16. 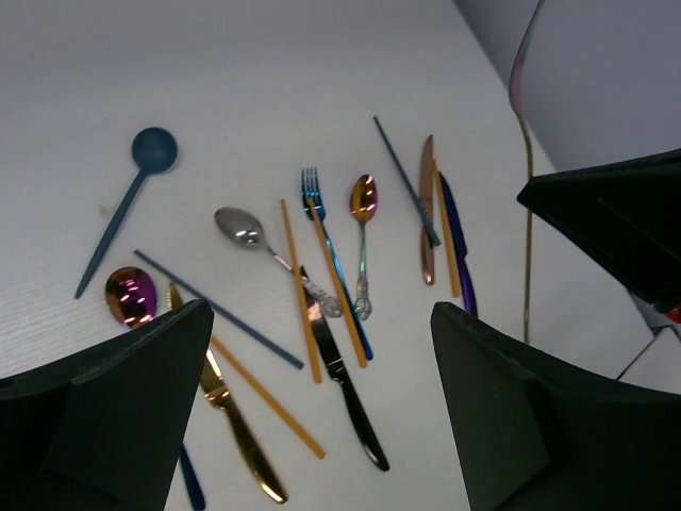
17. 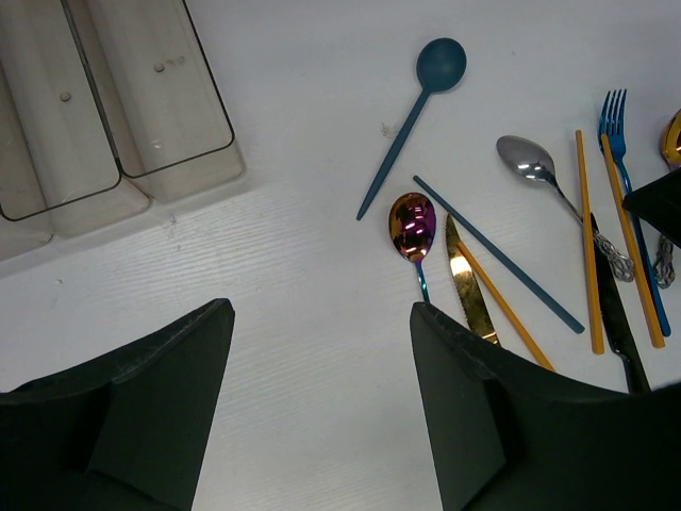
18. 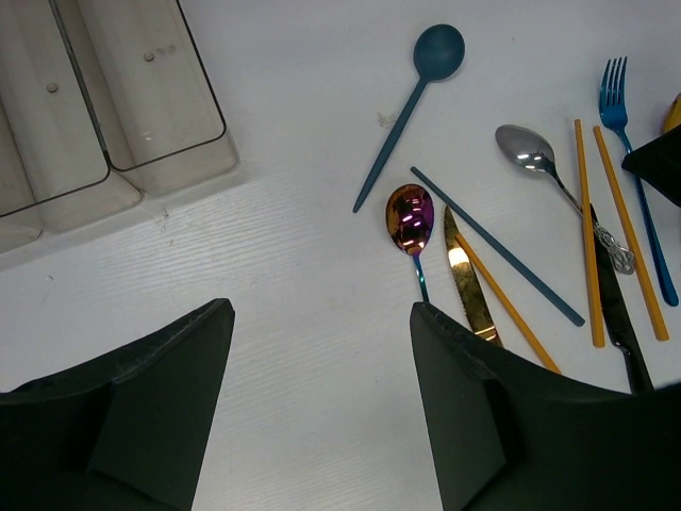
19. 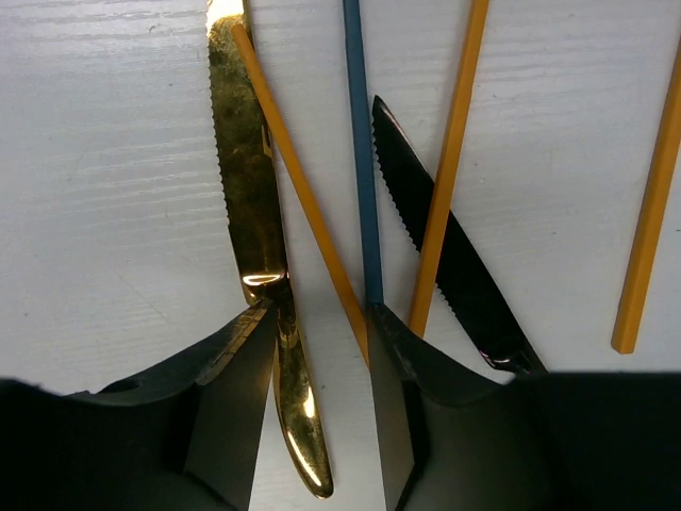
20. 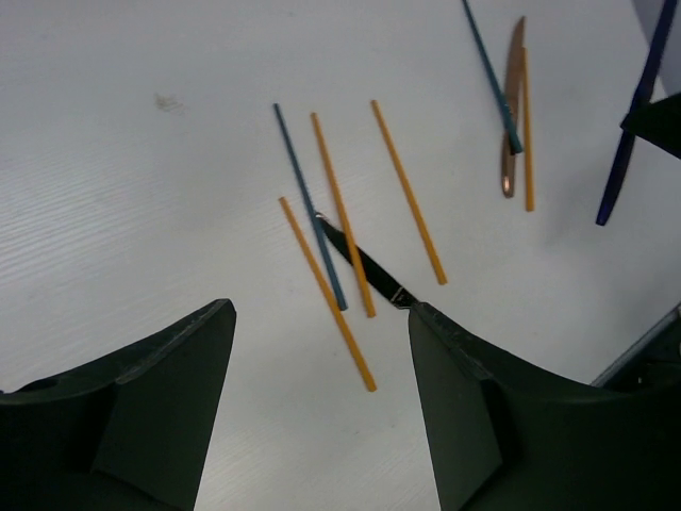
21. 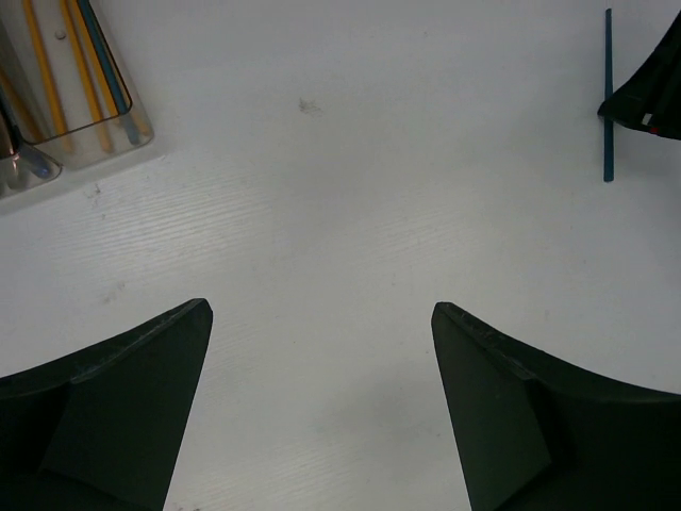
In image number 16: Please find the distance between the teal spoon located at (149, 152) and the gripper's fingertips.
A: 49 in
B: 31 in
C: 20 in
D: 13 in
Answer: D: 13 in
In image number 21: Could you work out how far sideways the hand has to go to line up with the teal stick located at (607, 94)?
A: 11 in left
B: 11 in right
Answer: B: 11 in right
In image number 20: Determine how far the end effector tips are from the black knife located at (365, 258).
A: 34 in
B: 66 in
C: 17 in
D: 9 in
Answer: D: 9 in
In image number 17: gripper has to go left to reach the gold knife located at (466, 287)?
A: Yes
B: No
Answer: B: No
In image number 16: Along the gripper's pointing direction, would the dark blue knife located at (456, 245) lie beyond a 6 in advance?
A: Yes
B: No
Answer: A: Yes
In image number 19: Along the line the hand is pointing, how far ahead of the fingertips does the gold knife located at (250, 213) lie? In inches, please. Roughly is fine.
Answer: 1 in.
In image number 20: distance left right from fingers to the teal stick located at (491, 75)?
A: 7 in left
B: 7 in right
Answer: B: 7 in right
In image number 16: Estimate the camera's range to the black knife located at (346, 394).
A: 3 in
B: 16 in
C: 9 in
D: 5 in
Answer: B: 16 in
